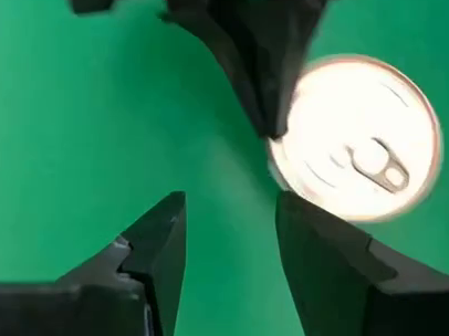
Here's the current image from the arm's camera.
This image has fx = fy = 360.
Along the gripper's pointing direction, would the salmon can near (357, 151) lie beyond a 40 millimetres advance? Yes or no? Yes
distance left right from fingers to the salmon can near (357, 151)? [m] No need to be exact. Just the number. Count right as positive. +0.07
